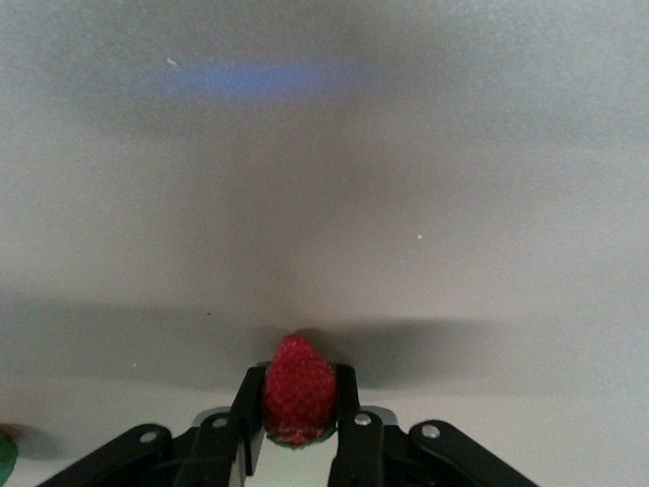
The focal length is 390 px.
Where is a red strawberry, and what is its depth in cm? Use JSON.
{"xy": [300, 379], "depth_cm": 13.6}
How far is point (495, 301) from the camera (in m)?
0.133
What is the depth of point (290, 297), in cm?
13.7
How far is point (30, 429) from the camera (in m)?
0.194
